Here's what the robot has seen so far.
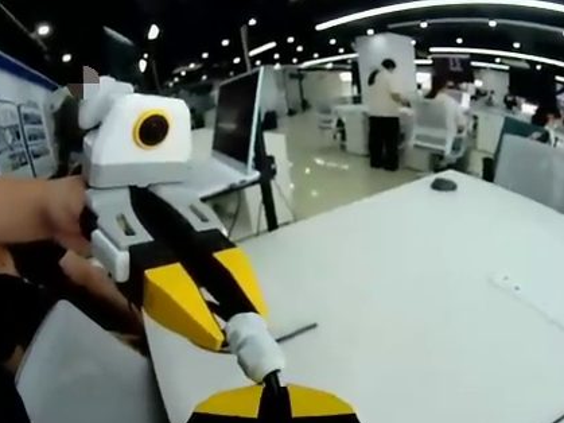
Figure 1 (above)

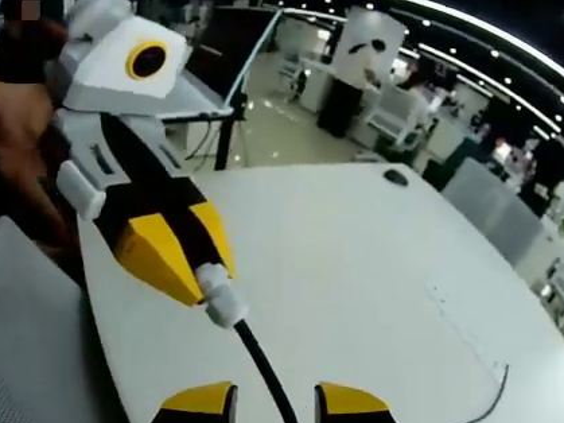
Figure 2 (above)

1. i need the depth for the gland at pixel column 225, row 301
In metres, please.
0.13 m
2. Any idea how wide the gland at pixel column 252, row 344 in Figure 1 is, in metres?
0.02 m
